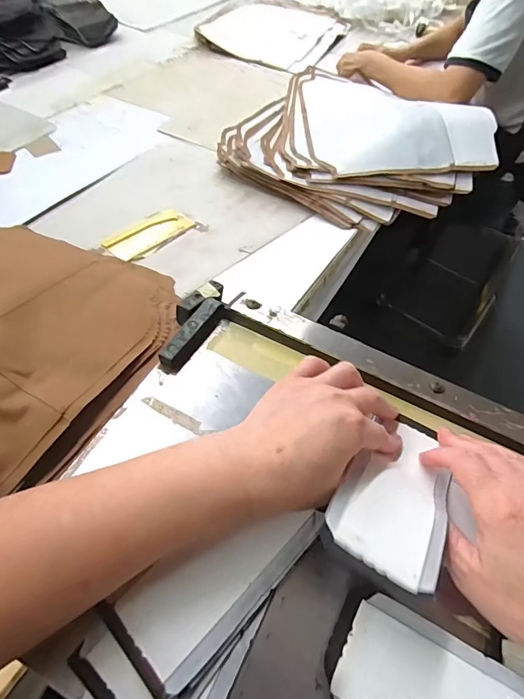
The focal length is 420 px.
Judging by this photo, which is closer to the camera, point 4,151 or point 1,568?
point 1,568

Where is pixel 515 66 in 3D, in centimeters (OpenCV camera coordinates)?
(56.9, -63.5, 93.9)

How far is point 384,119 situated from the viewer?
2.549 ft

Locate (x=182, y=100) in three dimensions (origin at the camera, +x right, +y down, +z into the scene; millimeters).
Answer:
(-188, -590, 990)

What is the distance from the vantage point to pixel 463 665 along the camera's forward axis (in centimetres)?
24.3

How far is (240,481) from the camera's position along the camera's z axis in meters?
0.242

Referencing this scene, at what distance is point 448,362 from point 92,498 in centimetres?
161.6

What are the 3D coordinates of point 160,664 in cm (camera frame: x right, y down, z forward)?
(-5.7, 17.7, 23.5)

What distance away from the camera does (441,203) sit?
72.0 cm

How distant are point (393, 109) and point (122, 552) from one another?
0.864 metres

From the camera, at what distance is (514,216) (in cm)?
129.2

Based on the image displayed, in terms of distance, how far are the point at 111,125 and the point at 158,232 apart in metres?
0.392

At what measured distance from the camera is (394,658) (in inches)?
9.69

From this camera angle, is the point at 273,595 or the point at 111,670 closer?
the point at 111,670

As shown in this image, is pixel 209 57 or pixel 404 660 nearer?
pixel 404 660

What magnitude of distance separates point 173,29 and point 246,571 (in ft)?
4.776

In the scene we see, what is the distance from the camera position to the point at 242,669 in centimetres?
24.5

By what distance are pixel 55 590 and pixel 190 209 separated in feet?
2.034

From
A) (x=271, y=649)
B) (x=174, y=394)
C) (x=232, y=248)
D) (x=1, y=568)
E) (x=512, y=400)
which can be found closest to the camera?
(x=1, y=568)

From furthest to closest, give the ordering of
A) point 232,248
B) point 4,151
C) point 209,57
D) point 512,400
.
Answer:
1. point 512,400
2. point 209,57
3. point 4,151
4. point 232,248

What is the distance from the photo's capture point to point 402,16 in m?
1.362

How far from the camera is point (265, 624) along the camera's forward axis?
259 millimetres

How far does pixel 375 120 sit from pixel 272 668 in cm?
83.8
